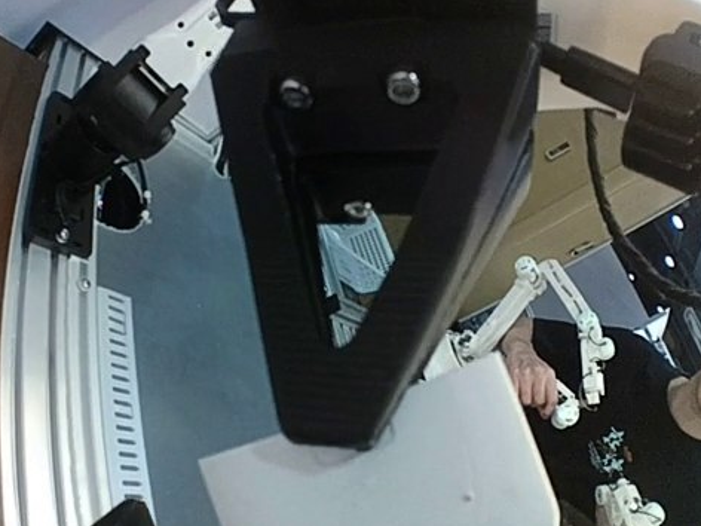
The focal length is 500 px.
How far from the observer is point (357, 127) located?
96 mm

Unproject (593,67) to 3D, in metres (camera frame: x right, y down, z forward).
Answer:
(0.055, -0.044, 0.098)

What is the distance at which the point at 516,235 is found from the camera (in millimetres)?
2662

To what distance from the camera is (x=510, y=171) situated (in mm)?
87

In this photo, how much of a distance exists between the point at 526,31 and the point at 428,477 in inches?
3.11

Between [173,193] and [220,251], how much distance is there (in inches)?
3.70

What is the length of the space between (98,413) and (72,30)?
1.548ft

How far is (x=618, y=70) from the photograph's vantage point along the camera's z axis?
96mm

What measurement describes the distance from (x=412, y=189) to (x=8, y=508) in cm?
31.8

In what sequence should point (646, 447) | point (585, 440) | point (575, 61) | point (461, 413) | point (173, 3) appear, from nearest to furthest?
point (461, 413), point (575, 61), point (173, 3), point (646, 447), point (585, 440)

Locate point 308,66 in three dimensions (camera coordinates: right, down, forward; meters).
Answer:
(-0.008, -0.038, 0.091)

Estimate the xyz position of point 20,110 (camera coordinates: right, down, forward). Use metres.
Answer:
(-0.329, -0.154, 0.409)

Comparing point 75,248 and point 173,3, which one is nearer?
point 75,248

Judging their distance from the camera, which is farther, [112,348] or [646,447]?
[646,447]

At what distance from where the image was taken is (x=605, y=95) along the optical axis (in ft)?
0.329

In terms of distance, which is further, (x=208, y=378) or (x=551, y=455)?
(x=551, y=455)

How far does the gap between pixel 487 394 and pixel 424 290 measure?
0.063 feet

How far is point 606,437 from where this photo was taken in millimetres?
845

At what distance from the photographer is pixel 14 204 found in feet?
1.188

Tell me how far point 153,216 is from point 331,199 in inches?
18.42

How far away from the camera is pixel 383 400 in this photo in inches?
2.83

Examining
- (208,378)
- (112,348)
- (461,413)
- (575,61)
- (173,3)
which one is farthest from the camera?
(173,3)

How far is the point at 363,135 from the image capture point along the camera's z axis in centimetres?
9.7
